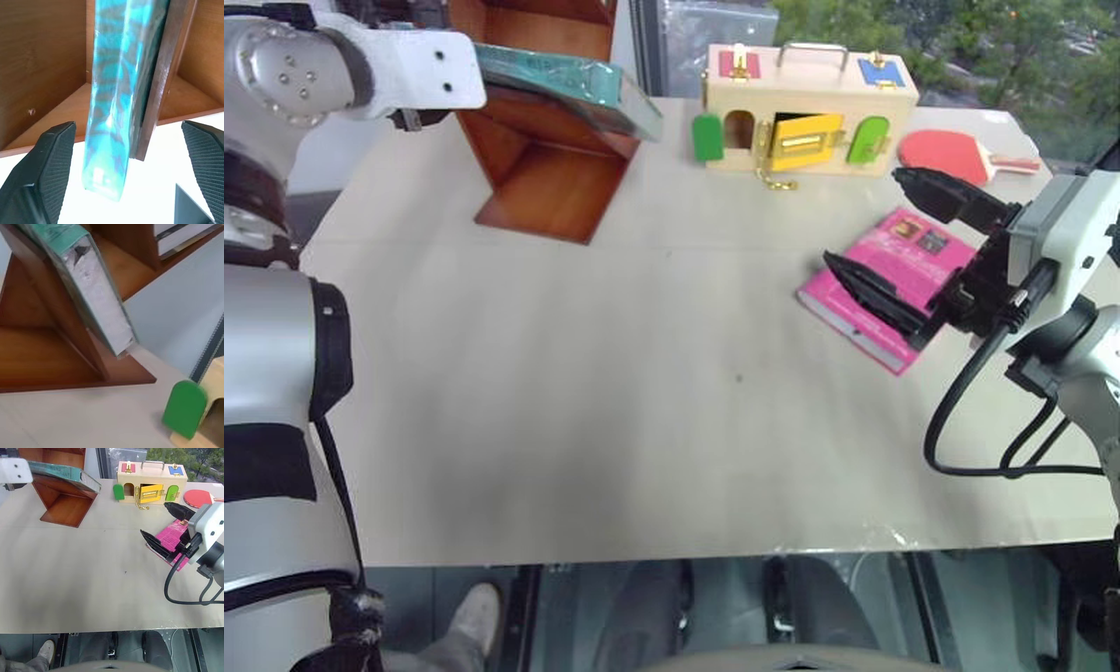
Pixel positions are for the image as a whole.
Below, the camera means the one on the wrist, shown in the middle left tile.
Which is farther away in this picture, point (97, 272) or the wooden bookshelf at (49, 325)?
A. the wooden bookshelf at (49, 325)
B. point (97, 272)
A
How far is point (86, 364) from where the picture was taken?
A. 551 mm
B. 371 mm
A
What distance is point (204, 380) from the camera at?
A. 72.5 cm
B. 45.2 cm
B
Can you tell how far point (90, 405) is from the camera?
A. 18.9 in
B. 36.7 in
A
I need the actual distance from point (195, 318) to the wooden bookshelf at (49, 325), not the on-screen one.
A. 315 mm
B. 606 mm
A
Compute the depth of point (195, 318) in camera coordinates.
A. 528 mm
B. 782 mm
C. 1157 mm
B
